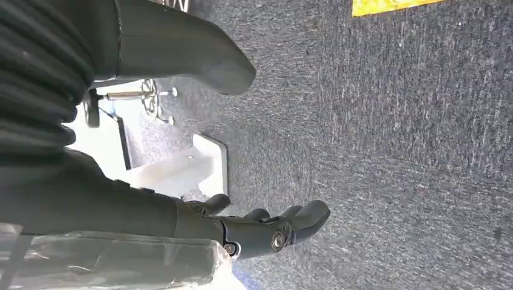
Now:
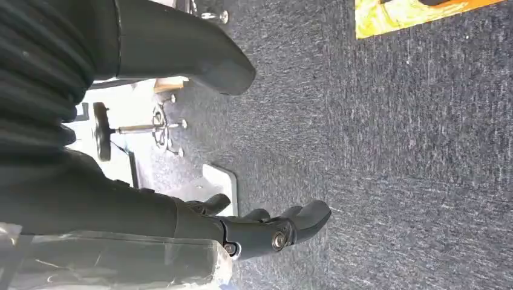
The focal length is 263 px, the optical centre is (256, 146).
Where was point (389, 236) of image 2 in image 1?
[368, 210]
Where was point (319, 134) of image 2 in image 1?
[309, 111]
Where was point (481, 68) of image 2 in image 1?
[469, 56]
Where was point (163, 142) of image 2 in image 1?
[152, 110]
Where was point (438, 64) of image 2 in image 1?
[429, 50]
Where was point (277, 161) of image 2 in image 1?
[268, 134]
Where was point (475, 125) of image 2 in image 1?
[456, 112]
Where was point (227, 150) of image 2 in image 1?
[217, 121]
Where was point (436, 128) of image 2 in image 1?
[421, 112]
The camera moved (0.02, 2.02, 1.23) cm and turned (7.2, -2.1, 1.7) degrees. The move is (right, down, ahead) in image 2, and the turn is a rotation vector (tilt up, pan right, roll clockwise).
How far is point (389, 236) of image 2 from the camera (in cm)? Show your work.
In image 1: (368, 210)
Lens distortion: small
With the camera's turn undone = (368, 210) rotated by (-7.2, 2.1, -1.7) degrees = (387, 244)
Disparity in y = 244 - 236 = 8 px, too small to triangulate
Estimated depth ≈ 56.8 cm
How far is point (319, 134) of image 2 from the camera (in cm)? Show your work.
In image 1: (309, 111)
Lens distortion: small
With the camera's turn undone = (309, 111) rotated by (-7.2, 2.1, -1.7) degrees = (318, 142)
Disparity in y = 142 - 134 = 8 px, too small to triangulate
Estimated depth ≈ 67.9 cm
